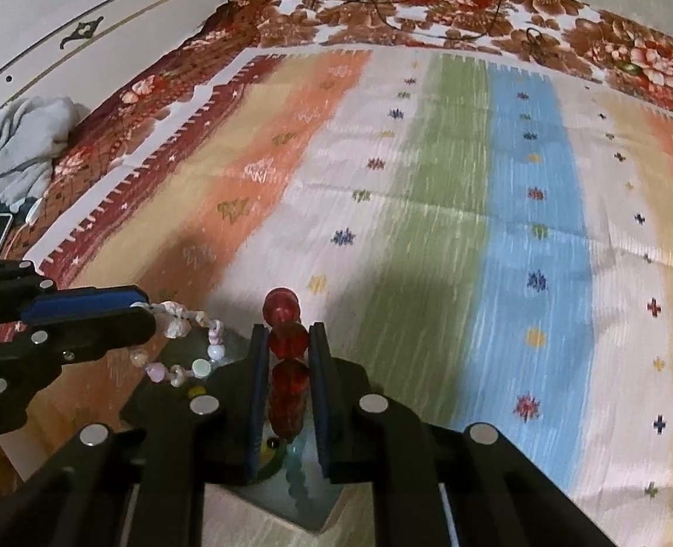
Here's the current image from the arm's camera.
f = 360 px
**Question:** how much farther is point (21, 83) compared to point (348, 301)
Roughly is fine.
**Answer:** 19 cm.

**Question:** Distance of point (347, 355) from the lens? Roughly is fine.
**Answer:** 27 cm.

**Question:** Can you tell how far point (526, 19) is from the camera? Roughly is fine.
**Answer:** 62 cm.

**Question:** Which one is more in the foreground, point (89, 488) or point (91, 148)?
**Answer:** Point (89, 488).

